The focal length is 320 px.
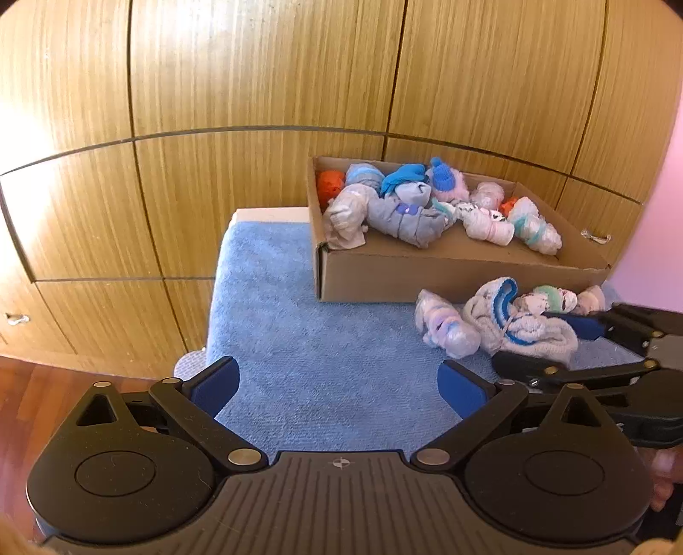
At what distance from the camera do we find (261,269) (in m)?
0.271

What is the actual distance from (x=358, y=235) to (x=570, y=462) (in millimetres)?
276

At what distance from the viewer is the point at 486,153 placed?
40.0cm

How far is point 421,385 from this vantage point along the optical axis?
198mm

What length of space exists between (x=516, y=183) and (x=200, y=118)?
46.0cm

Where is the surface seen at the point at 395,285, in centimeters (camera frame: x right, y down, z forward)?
(4.2, -0.4, 23.4)

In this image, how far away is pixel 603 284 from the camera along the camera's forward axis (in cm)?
31.2

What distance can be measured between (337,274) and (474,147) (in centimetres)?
32.3

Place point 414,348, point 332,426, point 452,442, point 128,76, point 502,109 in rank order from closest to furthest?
1. point 452,442
2. point 332,426
3. point 414,348
4. point 128,76
5. point 502,109

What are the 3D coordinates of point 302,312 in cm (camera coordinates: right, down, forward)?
(-2.7, 1.6, 23.7)

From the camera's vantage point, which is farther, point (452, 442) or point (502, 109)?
point (502, 109)

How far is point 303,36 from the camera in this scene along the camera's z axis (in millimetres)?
281

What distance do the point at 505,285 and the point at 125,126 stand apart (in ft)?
1.561

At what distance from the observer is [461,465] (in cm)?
5.8

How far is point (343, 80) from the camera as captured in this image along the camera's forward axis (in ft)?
1.064

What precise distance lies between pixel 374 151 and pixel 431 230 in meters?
0.165

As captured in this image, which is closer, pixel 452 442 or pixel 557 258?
pixel 452 442

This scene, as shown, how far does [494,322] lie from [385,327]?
8.1 centimetres

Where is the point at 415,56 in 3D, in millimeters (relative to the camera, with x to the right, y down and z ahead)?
(94, -286, 305)

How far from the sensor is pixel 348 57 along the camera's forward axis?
30.4 centimetres

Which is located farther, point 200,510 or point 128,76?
point 128,76

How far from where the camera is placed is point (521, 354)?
181 millimetres

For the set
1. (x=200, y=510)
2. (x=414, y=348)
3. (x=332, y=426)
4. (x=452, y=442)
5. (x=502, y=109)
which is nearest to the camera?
(x=200, y=510)
